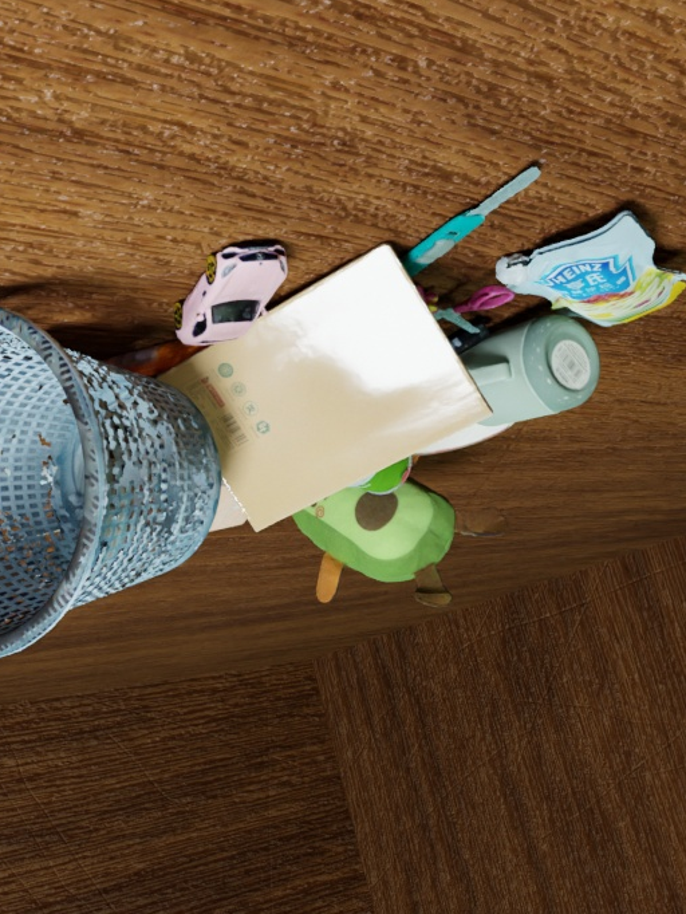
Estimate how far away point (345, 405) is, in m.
0.905
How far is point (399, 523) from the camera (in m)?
1.305
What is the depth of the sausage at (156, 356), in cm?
94.4
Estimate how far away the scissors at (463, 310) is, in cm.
97.6
